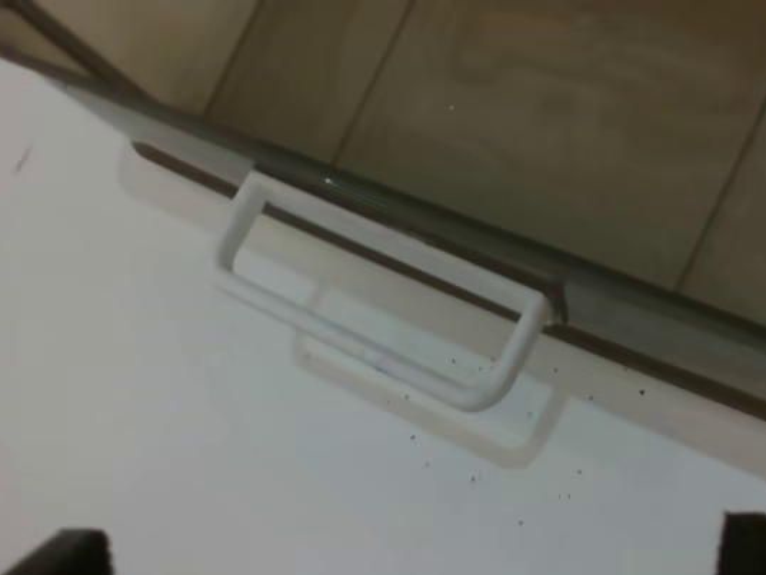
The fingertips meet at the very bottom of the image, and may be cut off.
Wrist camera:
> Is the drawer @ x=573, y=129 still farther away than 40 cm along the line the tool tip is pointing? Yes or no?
no
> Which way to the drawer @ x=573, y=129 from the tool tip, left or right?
right
